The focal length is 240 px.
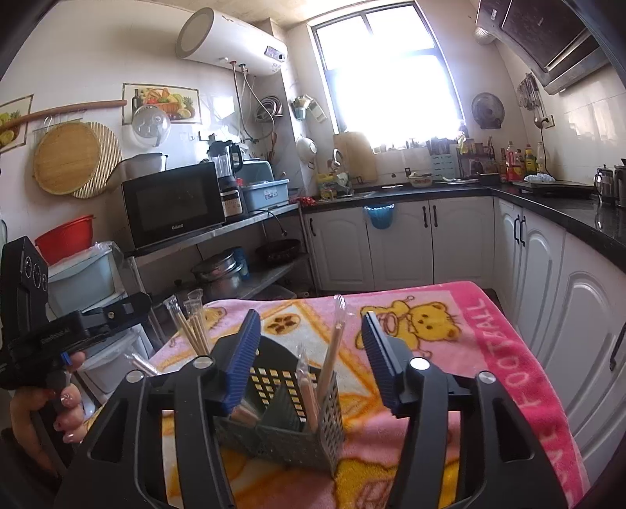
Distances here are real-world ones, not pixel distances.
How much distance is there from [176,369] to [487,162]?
204.3 centimetres

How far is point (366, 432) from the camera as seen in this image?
0.236 meters

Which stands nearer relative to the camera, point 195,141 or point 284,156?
point 195,141

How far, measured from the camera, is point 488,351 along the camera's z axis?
297 millimetres

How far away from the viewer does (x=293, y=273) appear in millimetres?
1772

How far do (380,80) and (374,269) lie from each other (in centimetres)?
166.6

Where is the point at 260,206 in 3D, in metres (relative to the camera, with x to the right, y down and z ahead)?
(-0.295, -0.300, 1.381)

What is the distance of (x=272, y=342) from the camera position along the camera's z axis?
23.1 cm

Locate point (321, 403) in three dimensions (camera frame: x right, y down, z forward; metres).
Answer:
(0.009, 0.126, 0.181)

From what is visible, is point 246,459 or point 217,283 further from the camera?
point 217,283

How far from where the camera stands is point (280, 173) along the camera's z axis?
1903 millimetres

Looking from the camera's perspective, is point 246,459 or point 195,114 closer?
point 246,459

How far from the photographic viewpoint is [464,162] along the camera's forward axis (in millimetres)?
1428

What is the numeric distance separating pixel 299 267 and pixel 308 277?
10.1 cm

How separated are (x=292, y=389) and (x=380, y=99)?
221.4 centimetres

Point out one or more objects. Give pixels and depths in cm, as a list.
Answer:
- pink bear blanket (462, 352): 32.3 cm
- dark perforated utensil caddy (290, 407): 23.9 cm
- microwave (172, 204): 78.3 cm

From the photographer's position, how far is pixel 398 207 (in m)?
1.347

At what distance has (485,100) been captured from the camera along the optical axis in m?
1.171
